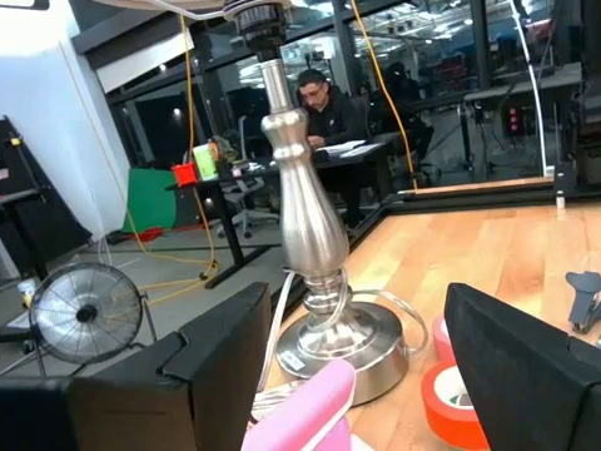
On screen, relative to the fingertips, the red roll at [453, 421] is lower.
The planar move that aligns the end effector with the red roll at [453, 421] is 79mm right and 155mm down.
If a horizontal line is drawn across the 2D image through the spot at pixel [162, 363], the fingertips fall above it.
